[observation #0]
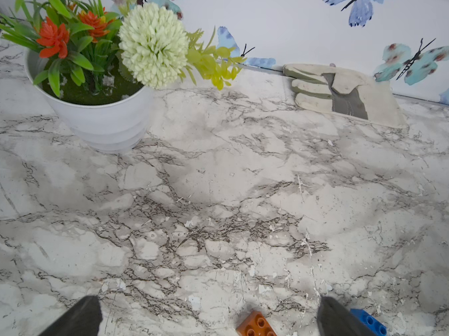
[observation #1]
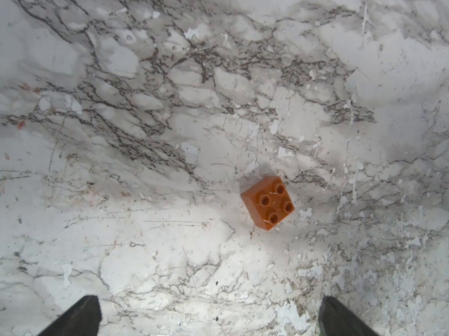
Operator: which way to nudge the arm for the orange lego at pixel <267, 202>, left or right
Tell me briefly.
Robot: The answer is right.
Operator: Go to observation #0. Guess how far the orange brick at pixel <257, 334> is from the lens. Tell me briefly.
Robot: It's roughly 9.6 inches from the lens.
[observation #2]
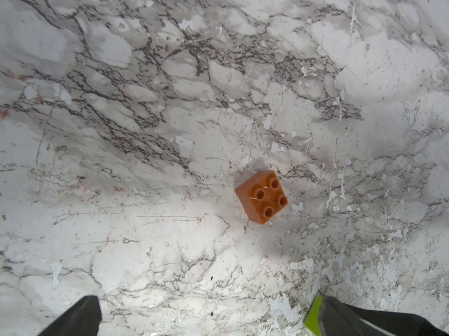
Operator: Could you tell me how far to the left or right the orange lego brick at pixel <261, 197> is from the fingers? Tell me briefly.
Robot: Roughly 1.8 inches right for the orange lego brick at pixel <261, 197>.
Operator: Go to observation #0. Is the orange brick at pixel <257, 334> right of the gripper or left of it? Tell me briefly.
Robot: Confirmed: right.
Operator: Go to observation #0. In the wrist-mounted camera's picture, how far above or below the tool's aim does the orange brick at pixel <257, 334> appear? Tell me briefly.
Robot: You need 6.5 inches down.
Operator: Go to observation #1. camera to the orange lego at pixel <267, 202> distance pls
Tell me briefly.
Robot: 7.0 inches from the camera.
